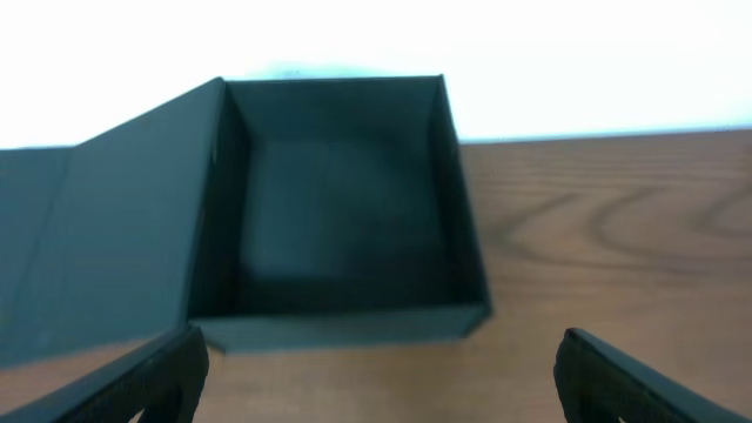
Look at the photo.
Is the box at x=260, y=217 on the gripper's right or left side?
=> Left
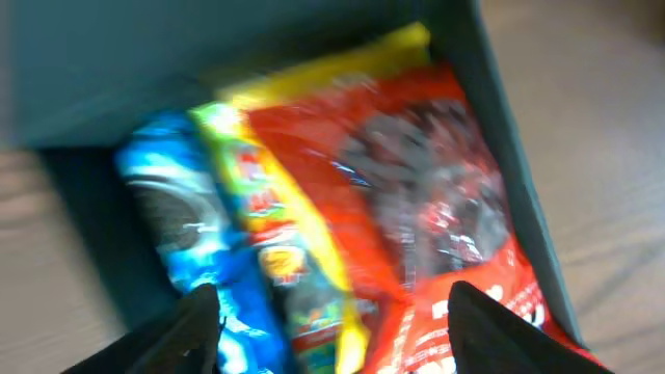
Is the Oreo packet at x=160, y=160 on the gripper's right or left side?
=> Left
